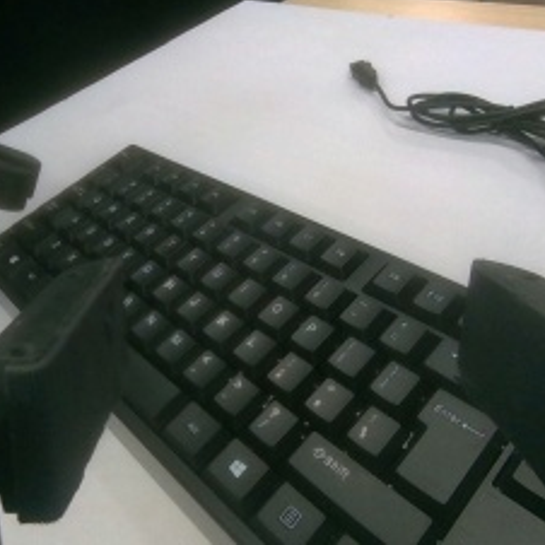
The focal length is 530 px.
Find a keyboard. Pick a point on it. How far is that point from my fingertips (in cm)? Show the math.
Where the fingertips would meet: at (286, 286), depth: about 11.2 cm
Keyboard: at (297, 406), depth: about 18.8 cm
Ahead = object depth - fingertip depth = 18.8 - 11.2 = 7.6 cm
Right of the fingertips: about 1.0 cm
Down from the fingertips: about 4.8 cm
Total distance = sqrt(ahead^2 + right^2 + down^2) = sqrt(7.6^2 + 1.0^2 + 4.8^2) = 9.0 cm
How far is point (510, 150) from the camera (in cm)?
29.8
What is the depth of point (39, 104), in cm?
54.4
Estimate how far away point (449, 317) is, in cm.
19.6
